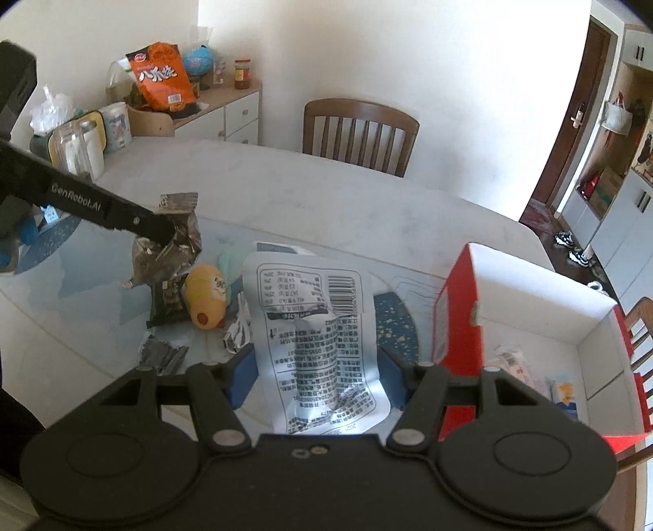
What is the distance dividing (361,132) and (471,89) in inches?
19.31

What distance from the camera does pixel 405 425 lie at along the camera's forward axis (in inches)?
2.40

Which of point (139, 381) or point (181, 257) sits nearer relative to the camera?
point (139, 381)

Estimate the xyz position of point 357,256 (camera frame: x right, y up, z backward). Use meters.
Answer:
(0.054, 0.036, -0.436)

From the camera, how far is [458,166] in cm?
113.2

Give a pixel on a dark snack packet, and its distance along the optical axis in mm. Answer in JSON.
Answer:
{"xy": [167, 302], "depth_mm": 311}

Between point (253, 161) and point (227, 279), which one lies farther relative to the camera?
point (253, 161)

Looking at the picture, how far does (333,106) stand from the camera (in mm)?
1014

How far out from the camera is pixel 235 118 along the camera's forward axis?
1010 mm

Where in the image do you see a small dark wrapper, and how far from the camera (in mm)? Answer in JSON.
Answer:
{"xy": [161, 355], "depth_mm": 266}

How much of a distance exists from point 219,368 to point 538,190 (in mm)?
3298

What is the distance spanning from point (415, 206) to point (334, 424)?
1.655 ft

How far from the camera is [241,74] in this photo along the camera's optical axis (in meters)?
1.011

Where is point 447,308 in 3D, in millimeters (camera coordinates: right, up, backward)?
(144, -30, -324)

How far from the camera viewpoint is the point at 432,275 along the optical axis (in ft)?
1.404

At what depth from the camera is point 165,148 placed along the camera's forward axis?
65.5cm

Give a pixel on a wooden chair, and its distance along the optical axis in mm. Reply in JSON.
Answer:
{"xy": [359, 134], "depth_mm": 1126}

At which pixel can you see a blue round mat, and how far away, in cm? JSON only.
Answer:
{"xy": [394, 323], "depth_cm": 36.0}

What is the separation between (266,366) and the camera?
136 millimetres

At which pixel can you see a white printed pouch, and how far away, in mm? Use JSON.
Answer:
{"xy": [314, 326], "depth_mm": 138}

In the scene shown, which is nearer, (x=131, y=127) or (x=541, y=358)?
(x=541, y=358)

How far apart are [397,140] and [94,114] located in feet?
3.461

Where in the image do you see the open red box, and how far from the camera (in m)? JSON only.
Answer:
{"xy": [460, 318], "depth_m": 0.274}
